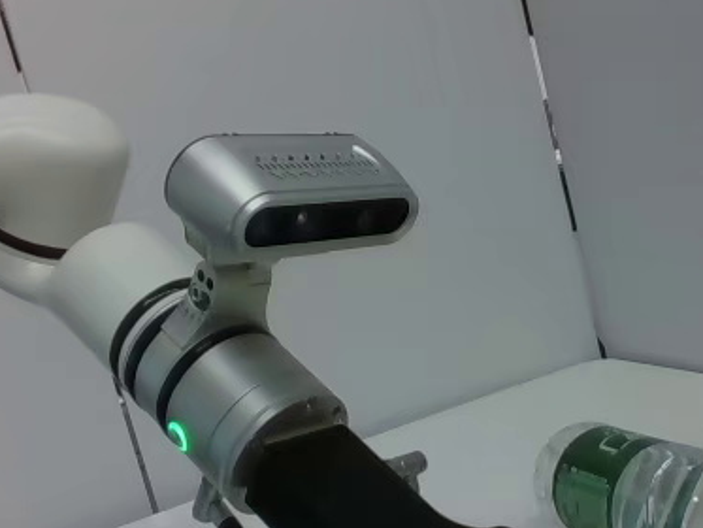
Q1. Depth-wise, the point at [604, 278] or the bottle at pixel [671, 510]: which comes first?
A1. The bottle at pixel [671, 510]

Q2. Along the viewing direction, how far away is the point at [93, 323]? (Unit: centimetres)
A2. About 49.4 centimetres

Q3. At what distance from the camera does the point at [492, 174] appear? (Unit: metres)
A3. About 0.948 metres

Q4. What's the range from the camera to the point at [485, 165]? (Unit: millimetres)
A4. About 946 millimetres

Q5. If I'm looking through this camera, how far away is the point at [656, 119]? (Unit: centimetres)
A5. About 82.3 centimetres

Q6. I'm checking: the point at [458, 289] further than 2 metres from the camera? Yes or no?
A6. No

